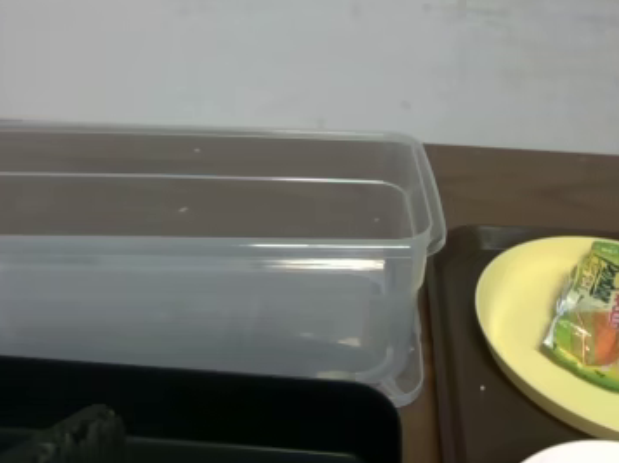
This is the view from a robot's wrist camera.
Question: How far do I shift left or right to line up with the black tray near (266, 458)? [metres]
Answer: Should be 0.058 m left.

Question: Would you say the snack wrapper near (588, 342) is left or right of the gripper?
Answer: Easy: right.

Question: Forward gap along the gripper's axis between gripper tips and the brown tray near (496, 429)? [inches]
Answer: I'd say 5.9 in.

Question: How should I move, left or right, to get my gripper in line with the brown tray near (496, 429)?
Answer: I'd say right.

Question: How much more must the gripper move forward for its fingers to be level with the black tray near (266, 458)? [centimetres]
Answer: About 12.6 cm.

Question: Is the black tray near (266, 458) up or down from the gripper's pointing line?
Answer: In the end effector's frame, the vertical direction toward the black tray near (266, 458) is down.

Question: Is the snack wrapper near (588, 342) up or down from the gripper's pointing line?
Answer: The gripper should go down.

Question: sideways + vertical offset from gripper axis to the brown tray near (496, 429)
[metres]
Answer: Move the gripper 0.058 m right and 0.150 m down.

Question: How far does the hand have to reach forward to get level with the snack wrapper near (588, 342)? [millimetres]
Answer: 209 mm or so.

